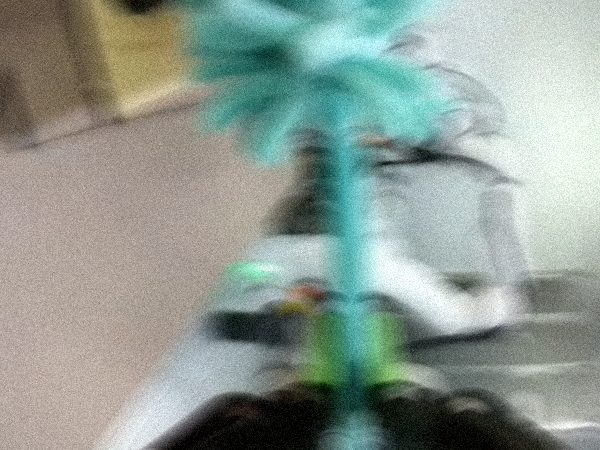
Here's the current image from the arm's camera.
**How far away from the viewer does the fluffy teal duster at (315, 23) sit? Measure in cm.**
12.1cm

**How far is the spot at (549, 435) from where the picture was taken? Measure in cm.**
235.2cm

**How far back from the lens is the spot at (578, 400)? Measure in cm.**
249.9cm

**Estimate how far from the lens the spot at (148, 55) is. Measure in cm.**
36.3cm

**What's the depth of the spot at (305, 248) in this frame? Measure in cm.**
109.4cm

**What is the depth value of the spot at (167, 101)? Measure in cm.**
63.5cm

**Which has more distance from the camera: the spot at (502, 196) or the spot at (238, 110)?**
the spot at (502, 196)

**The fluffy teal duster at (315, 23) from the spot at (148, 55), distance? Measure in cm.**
30.1cm

